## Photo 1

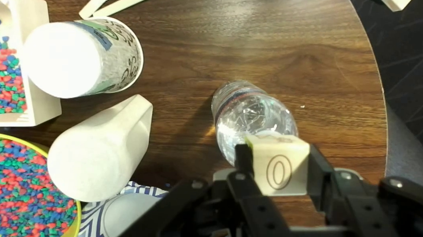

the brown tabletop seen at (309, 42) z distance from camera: 14.3 inches.
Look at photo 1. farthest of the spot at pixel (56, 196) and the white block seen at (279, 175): The spot at pixel (56, 196).
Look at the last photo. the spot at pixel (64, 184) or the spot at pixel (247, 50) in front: The spot at pixel (64, 184).
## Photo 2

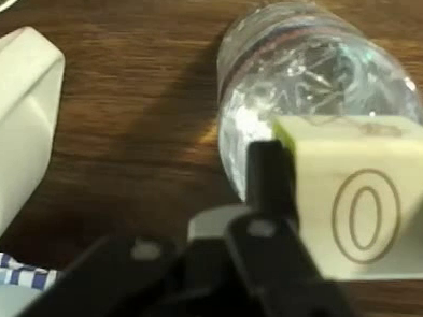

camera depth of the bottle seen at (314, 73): 8.8 inches.
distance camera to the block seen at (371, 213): 6.4 inches.
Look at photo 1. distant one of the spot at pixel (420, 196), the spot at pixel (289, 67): The spot at pixel (289, 67).
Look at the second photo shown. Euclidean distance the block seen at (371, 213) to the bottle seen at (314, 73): 2.8 inches.
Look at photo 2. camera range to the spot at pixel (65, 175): 15.9 inches.
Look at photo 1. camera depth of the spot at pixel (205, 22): 14.0 inches.
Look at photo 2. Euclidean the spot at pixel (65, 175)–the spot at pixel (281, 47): 7.7 inches.
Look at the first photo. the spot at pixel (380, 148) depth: 15.6 inches.
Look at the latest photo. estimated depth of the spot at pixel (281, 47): 9.4 inches.
